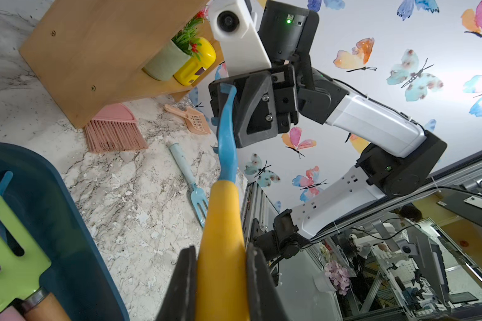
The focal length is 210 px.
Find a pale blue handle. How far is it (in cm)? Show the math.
Location: (174, 148)
Opposite edges: (173, 144), (194, 185)
Size in pixels = sqrt((194 - 173)^2 + (185 - 144)^2) = 46 px
Real size: about 10.8 cm
Distance from the camera = focal length * real size / size in pixels = 210 * 10.8 / 46 = 49.3 cm
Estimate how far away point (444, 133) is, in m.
0.637
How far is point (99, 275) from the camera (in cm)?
21.8
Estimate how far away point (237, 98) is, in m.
0.212
